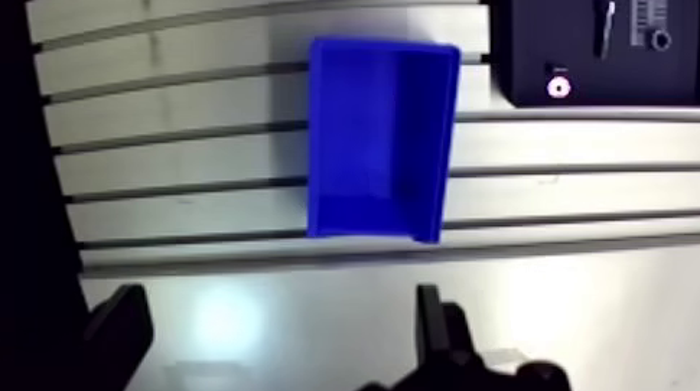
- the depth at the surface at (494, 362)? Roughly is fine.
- approximately 537 mm
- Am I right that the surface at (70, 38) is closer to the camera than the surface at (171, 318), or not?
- yes
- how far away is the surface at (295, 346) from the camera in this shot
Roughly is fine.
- approximately 534 mm
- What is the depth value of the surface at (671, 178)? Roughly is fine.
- approximately 472 mm
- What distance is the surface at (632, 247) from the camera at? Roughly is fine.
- approximately 493 mm
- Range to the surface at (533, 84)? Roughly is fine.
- approximately 438 mm
